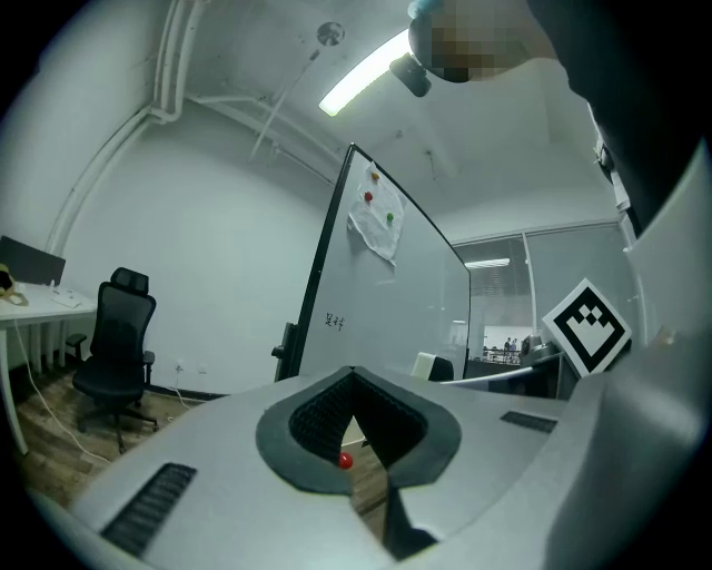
Of the two, the surface at column 247, row 317 and the surface at column 296, row 233, which is closest to the camera? The surface at column 247, row 317.
I want to know how far the surface at column 272, row 157 is from the camera. In cm, please. 193 centimeters.
Say the depth of the surface at column 338, row 150. In cm, please. 221 centimeters.
Camera-to-surface at column 205, row 253 range, in cm? 141 centimeters.
Looking at this photo, what's the depth of the surface at column 288, row 254, in cm? 205 centimeters.
Let me know the depth of the surface at column 484, row 195. In cm, please. 187 centimeters.
Please estimate how far the surface at column 272, row 157 lies from the surface at column 247, row 317. In cm, please. 222 centimeters.
Could you tell me how far apart the surface at column 296, row 233 and the surface at column 484, row 195 really are, in cm? 271 centimeters.
